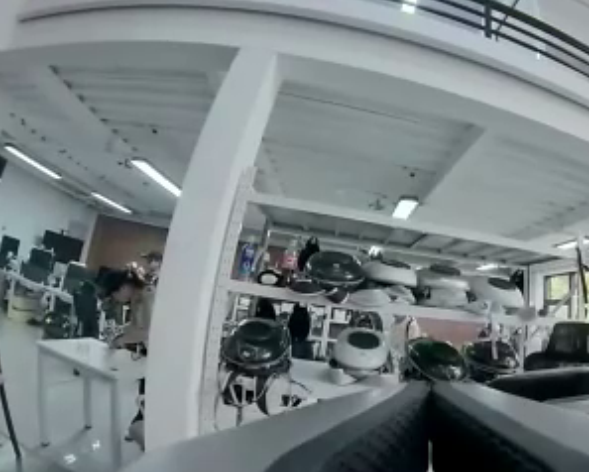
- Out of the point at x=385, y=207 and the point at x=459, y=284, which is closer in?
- the point at x=459, y=284
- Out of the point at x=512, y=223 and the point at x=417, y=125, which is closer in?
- the point at x=417, y=125
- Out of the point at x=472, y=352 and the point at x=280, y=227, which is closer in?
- the point at x=472, y=352
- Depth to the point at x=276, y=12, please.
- 5.2 feet
